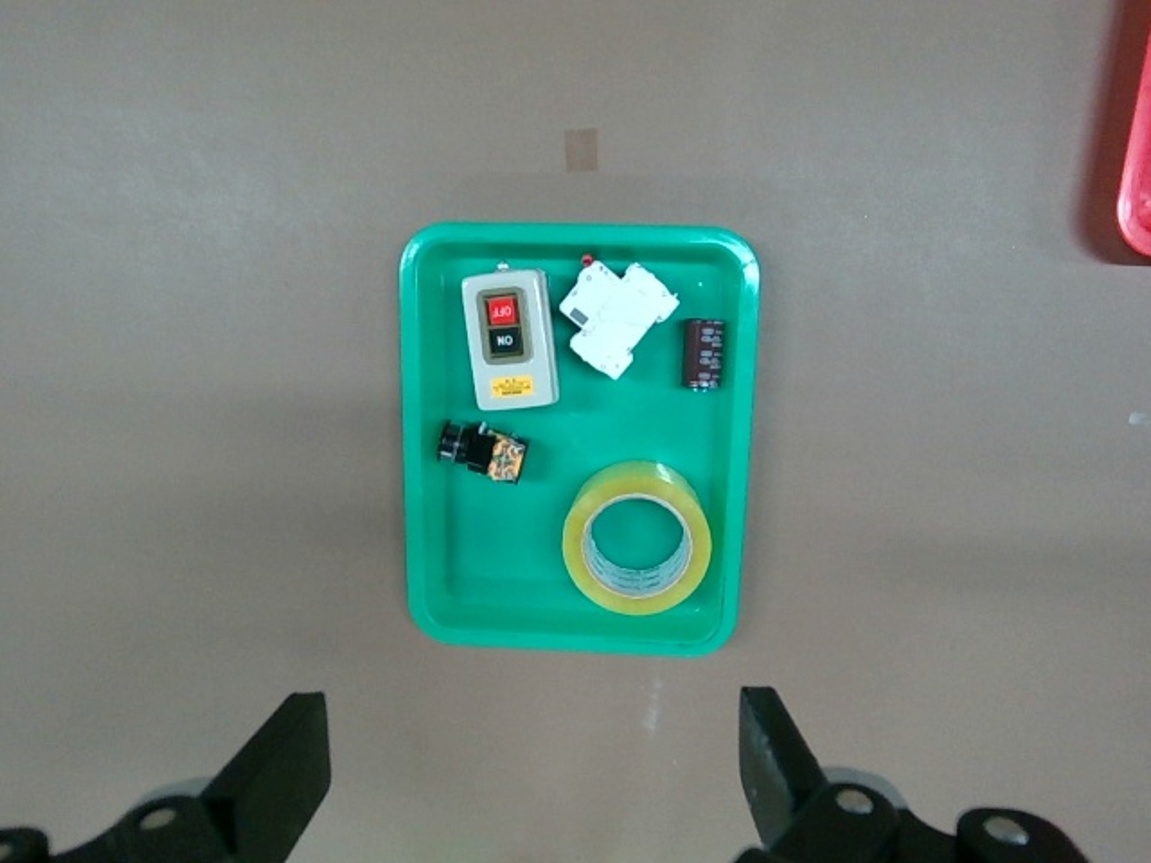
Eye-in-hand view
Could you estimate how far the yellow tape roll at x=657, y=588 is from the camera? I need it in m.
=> 0.527 m.
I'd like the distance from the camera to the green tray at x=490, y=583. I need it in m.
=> Its depth is about 0.578 m.
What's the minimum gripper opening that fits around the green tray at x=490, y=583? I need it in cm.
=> Just about 25.9 cm.
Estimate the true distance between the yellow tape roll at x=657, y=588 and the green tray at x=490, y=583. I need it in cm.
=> The distance is about 14.3 cm.
